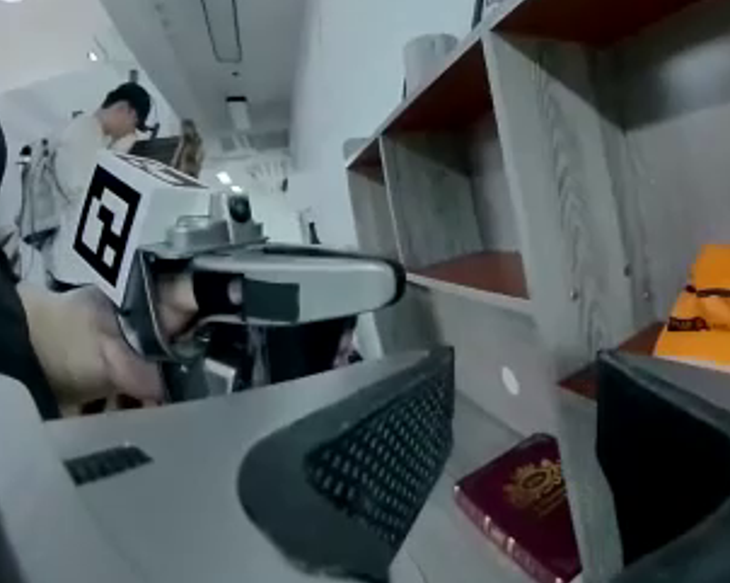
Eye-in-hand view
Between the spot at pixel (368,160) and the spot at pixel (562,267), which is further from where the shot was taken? The spot at pixel (368,160)
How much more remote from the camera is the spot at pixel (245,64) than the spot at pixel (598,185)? 3.084 m
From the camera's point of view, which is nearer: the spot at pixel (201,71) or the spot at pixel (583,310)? The spot at pixel (583,310)
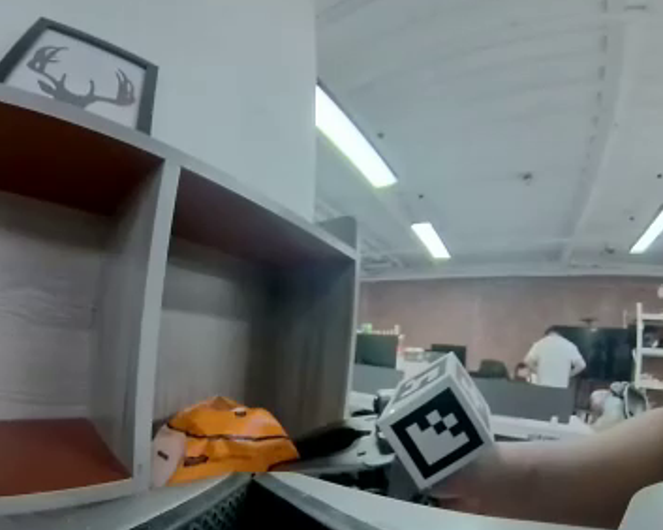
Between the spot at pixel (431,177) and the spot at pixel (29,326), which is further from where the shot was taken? The spot at pixel (431,177)
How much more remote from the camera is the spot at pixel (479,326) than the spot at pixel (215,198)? 3.967 m
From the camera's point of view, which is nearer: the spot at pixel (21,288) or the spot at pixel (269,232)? The spot at pixel (21,288)
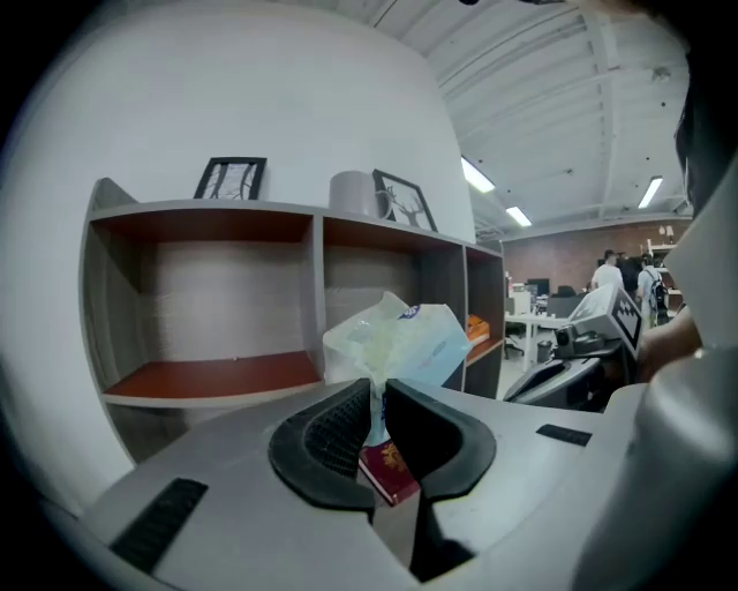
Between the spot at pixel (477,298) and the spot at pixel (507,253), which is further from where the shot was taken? The spot at pixel (507,253)
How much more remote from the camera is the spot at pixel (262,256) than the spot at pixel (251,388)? 0.105 m
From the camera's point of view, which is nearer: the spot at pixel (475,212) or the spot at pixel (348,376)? The spot at pixel (348,376)
